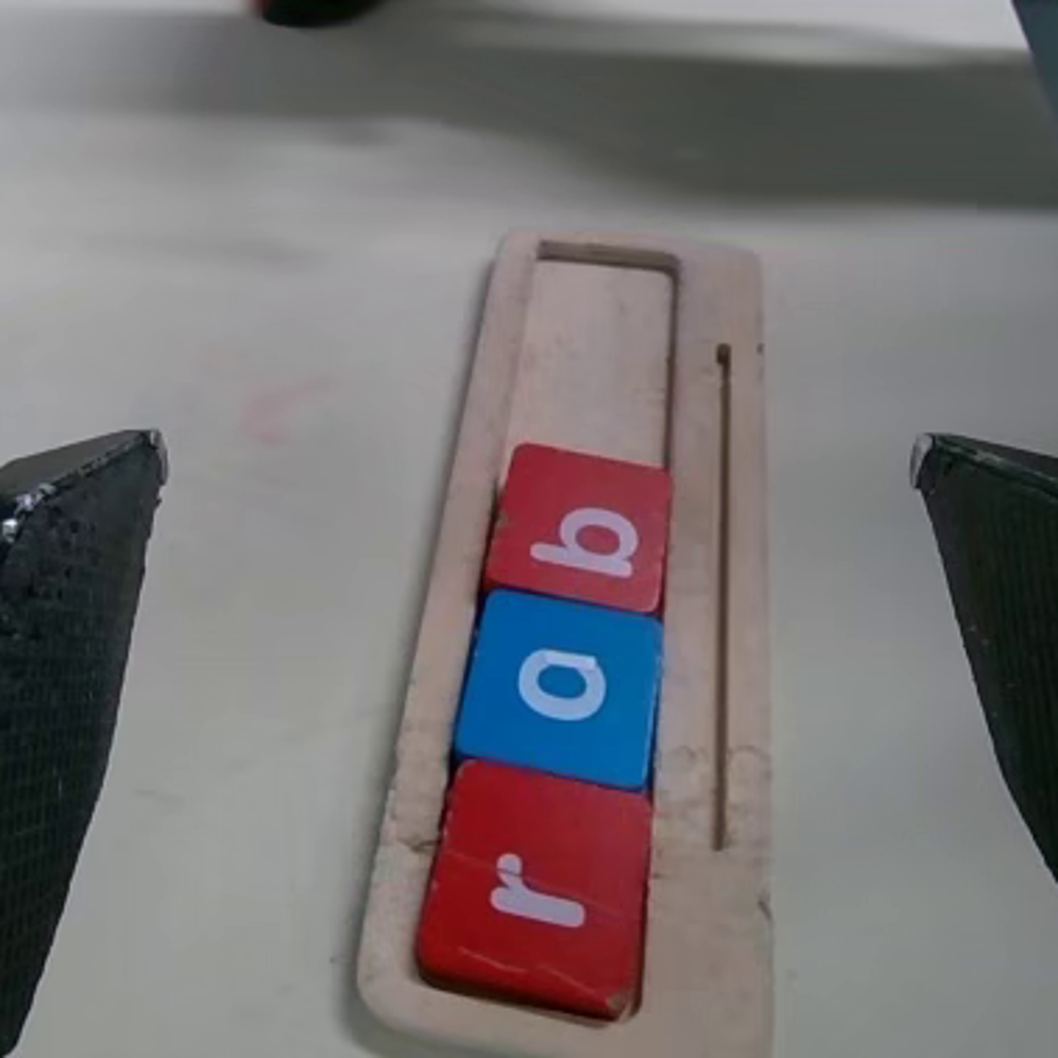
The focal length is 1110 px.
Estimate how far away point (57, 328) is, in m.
0.247
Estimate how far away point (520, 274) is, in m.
0.255
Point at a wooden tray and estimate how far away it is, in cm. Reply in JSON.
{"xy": [618, 344], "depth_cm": 24.2}
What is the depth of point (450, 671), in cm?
19.1
